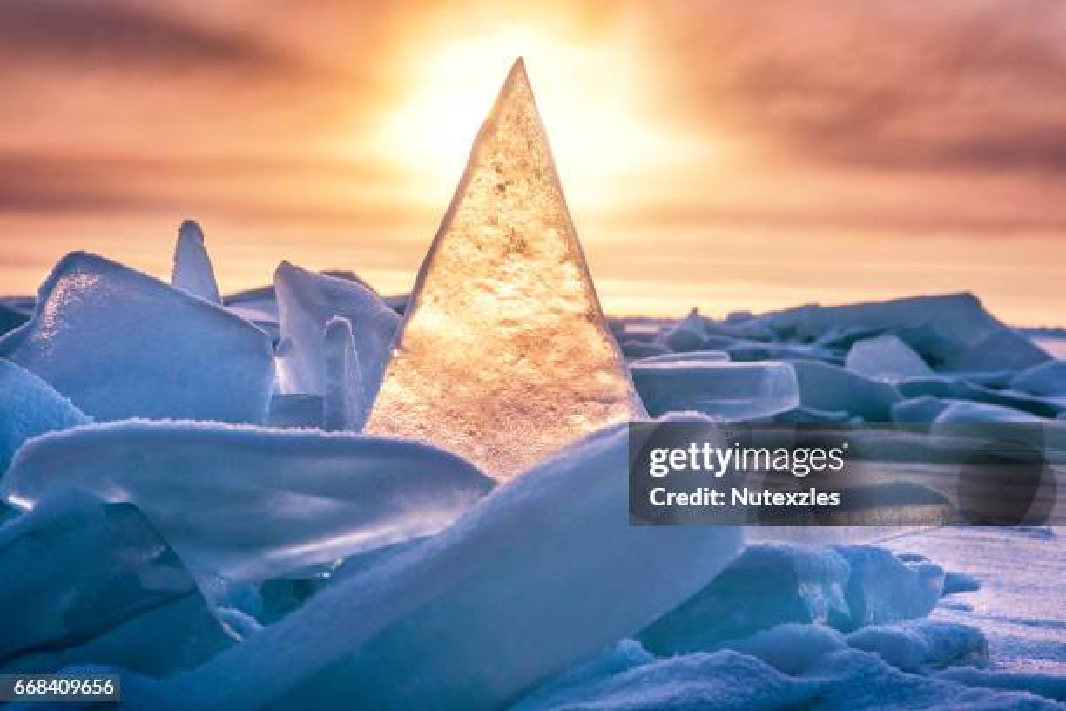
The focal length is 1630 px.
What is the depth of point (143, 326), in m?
2.521
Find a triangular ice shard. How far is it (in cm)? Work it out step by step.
Location: (506, 314)
Edge pixels: (499, 478), (519, 60)
Apparent size = sqrt((519 - 499)**2 + (478 - 60)**2) = 418 px
Physical size ~ 65.0 cm
Distance = focal length * physical size / apparent size = 1630 * 65.0 / 418 = 253.5 cm
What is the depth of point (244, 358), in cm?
250.7
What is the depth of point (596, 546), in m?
1.895
